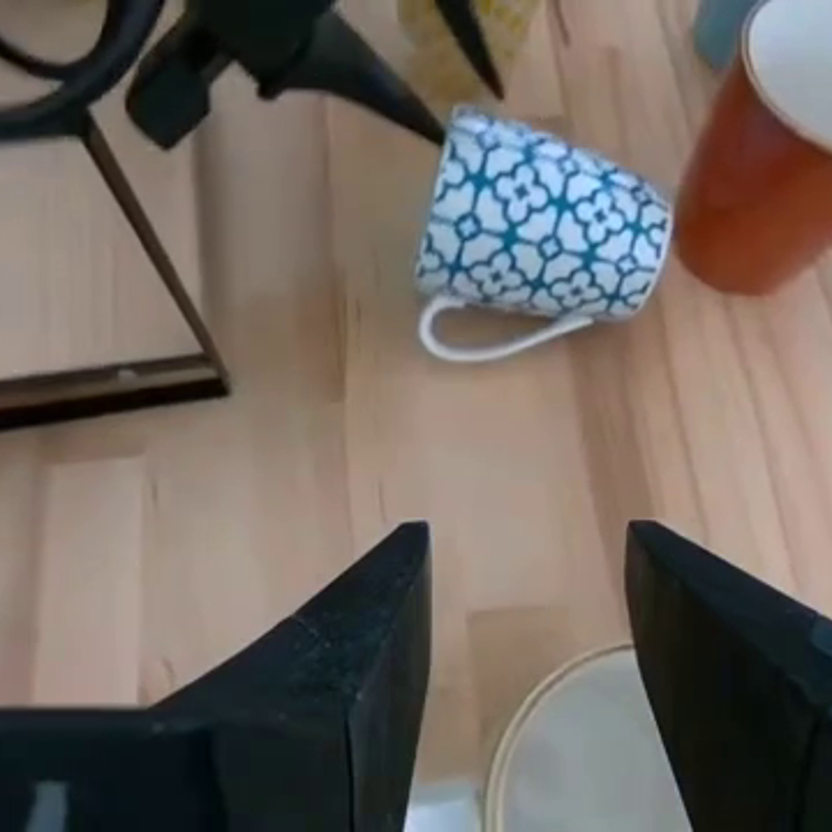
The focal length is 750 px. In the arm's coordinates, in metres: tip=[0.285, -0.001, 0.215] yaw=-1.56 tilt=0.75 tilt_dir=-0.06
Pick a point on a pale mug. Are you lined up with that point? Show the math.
Pale mug: at (576, 740)
Spot straight below the gripper: (465, 665)
Offset right in the image ≈ 0.046 m
Offset up in the image ≈ -0.029 m
Image right, in the arm's axes = (cos(yaw), sin(yaw)) = (cos(-1.56), sin(-1.56)) = (0.011, -1.000)
Image up, in the arm's axes = (-sin(yaw), cos(yaw)) = (1.000, 0.011)
Move = offset right · image right + offset up · image up = 0.046 · (0.011, -1.000) + (-0.029) · (1.000, 0.011) = (-0.028, -0.046) m
Target = tip + move = (0.285, -0.001) + (-0.028, -0.046) = (0.257, -0.047) m
Distance to move = √((-0.028)² + (-0.046)²) = 0.054 m
Lined up (within 0.02 m)? 0.054 ≥ 0.02, so no
